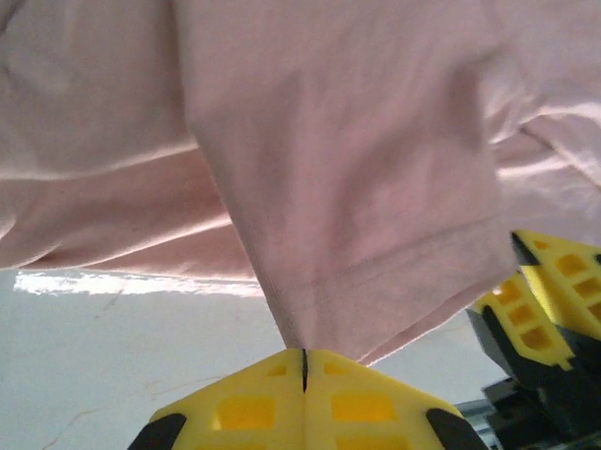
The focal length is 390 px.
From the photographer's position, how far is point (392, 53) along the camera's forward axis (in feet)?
0.58

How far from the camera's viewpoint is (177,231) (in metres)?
0.16

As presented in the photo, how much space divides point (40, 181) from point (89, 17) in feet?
0.18

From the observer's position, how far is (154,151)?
0.468 ft

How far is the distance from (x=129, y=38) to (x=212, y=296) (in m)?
0.11

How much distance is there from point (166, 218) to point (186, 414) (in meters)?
0.10

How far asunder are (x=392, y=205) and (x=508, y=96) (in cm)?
10.6

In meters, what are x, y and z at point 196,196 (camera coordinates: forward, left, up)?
(0.156, 0.042, 0.011)

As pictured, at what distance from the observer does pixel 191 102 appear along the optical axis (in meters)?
0.14

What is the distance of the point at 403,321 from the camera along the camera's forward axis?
15.7 cm

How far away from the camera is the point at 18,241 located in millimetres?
130

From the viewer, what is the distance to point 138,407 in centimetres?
18.4

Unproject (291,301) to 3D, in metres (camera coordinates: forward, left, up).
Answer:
(0.142, 0.003, -0.028)

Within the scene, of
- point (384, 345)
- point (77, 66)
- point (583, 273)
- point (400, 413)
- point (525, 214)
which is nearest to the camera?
point (400, 413)

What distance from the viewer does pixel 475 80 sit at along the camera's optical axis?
0.20 meters

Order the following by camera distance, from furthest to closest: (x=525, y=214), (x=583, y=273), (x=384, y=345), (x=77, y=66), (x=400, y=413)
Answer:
(x=525, y=214) > (x=583, y=273) > (x=384, y=345) > (x=77, y=66) > (x=400, y=413)

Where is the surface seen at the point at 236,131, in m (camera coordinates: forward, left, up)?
(0.148, 0.024, 0.036)

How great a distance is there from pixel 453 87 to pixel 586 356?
140 mm

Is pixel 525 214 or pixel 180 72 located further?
pixel 525 214

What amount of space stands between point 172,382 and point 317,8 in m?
0.18

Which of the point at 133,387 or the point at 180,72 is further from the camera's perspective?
the point at 133,387

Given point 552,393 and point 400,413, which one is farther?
point 552,393

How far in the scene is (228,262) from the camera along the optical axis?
7.08 inches
